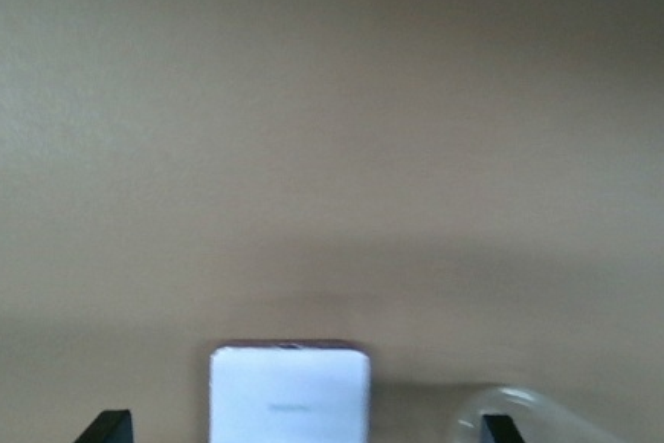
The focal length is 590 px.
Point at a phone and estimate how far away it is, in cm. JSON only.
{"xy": [287, 433], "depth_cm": 28.8}
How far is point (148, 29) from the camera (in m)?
0.282
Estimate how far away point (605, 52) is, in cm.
31.4
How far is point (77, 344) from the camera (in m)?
0.285
